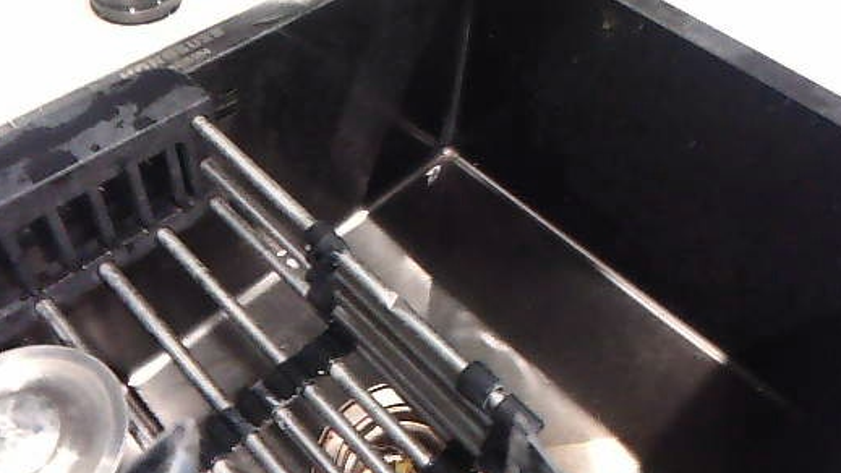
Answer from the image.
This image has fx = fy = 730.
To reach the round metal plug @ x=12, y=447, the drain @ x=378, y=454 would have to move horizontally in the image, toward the left.
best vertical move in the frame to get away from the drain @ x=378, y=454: up
